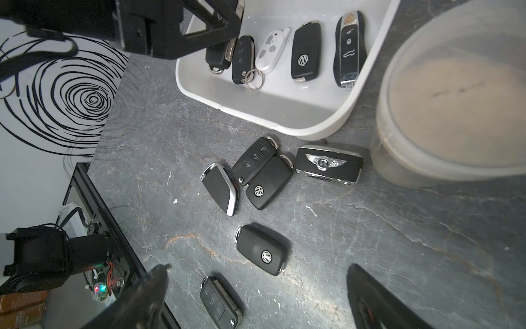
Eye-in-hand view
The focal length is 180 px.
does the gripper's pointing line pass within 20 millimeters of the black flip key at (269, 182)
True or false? false
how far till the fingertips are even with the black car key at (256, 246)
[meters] 0.092 meters more.
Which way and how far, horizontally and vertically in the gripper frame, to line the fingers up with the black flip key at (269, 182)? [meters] In gripper coordinates, pointing the fingers straight at the black flip key at (269, 182) calls for a shift of 0.013 meters to the right and 0.030 meters down.
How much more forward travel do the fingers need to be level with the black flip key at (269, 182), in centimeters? The black flip key at (269, 182) is 12.8 centimeters ahead.
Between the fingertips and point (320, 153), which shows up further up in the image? Point (320, 153) is further up in the image.
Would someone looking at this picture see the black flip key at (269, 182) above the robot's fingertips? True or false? True.
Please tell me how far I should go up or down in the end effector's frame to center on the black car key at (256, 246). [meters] The up/down offset of the black car key at (256, 246) from the tool axis, in the gripper's own frame, is 0.090 meters down.
